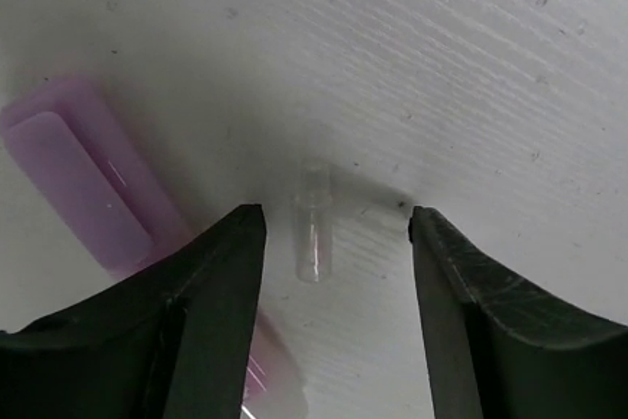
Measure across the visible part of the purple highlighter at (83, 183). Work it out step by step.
Actual size: about 2.2 cm
Endpoints: (51, 205), (135, 149)
Size in pixels = sqrt((135 - 51)^2 + (205 - 149)^2) = 101 px
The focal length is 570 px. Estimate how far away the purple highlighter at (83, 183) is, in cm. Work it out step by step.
Distance from the camera = focal length * actual size / size in pixels = 570 * 2.2 / 101 = 12.4 cm
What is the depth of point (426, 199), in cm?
15.3
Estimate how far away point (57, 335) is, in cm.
6.5
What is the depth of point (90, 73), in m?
0.131
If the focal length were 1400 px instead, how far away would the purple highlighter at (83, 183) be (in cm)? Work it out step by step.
Distance from the camera = focal length * actual size / size in pixels = 1400 * 2.2 / 101 = 30.5 cm
